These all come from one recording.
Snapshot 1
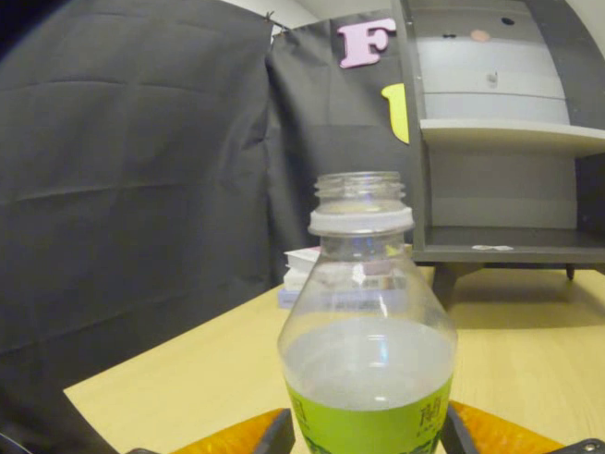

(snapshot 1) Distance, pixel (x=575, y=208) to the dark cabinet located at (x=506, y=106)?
13.2 inches
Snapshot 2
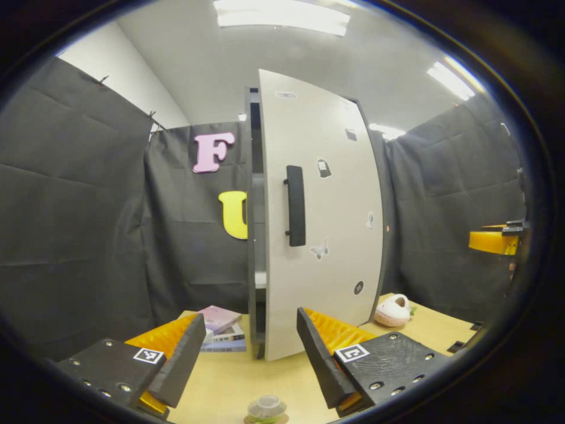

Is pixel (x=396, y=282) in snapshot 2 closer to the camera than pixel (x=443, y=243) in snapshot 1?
nope
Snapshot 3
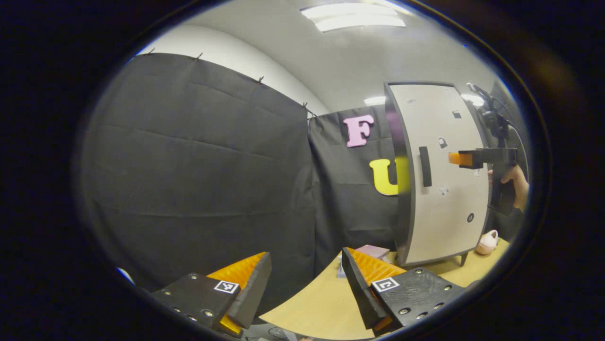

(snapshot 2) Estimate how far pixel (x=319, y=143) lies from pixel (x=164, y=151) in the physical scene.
50.6 inches
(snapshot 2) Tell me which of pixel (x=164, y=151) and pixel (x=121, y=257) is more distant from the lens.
pixel (x=164, y=151)
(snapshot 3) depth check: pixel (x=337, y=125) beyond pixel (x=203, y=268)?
yep
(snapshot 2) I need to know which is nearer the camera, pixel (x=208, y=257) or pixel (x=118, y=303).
pixel (x=118, y=303)
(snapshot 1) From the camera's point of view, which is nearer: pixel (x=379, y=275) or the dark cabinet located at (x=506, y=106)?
pixel (x=379, y=275)
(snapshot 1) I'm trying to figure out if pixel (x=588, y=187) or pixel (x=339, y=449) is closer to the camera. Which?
pixel (x=339, y=449)
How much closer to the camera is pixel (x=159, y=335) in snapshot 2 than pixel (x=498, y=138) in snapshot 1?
12.7 inches
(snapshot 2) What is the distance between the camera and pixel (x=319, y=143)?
14.2 inches
